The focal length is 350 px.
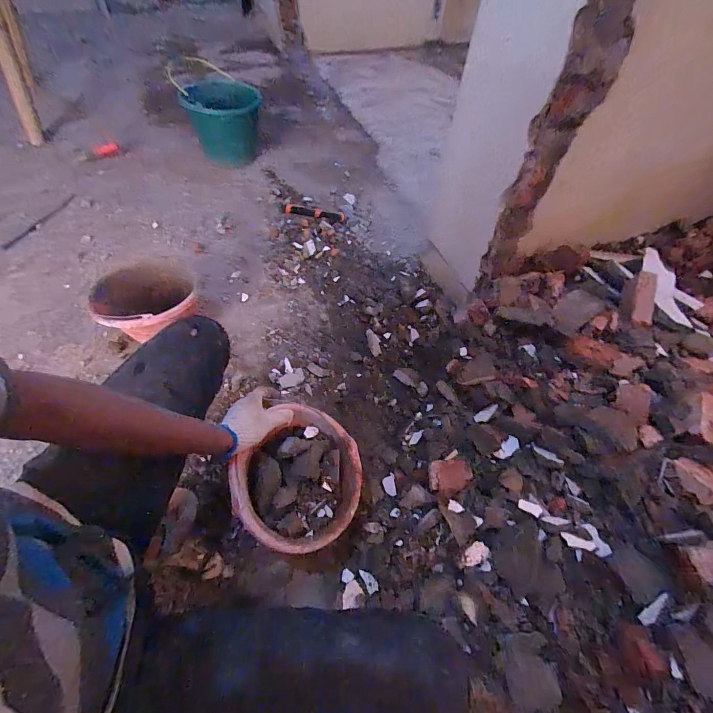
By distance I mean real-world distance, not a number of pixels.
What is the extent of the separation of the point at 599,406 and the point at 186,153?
1590 mm

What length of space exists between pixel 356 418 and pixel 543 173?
0.668m

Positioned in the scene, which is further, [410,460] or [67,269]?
[67,269]

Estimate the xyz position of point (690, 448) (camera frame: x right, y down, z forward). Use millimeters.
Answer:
(577, 159, 609)

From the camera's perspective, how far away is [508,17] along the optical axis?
818 mm

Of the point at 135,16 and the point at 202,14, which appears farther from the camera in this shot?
the point at 202,14

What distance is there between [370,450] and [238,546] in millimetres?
342

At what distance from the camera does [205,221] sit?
3.801 ft

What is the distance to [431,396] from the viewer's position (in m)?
0.871

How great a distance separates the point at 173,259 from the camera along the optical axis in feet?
3.550

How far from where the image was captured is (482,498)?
0.708 metres

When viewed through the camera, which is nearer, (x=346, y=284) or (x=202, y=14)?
(x=346, y=284)

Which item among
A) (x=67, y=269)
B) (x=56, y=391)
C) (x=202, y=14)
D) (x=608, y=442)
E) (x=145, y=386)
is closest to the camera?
(x=56, y=391)

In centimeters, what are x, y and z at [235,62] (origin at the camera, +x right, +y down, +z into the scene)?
(-61.4, -148.9, 178.1)

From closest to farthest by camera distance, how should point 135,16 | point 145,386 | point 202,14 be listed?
point 145,386
point 135,16
point 202,14

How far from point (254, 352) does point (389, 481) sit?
48.3 cm

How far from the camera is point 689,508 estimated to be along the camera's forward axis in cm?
57.0

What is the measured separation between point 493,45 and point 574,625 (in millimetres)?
1308

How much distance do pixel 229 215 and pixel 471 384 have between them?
96.0cm

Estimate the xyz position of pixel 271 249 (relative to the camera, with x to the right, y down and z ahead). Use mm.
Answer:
(-280, -355, 1167)

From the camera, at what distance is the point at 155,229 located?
1.131 metres

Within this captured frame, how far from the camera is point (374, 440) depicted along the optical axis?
0.852 meters

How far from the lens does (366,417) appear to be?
0.885m
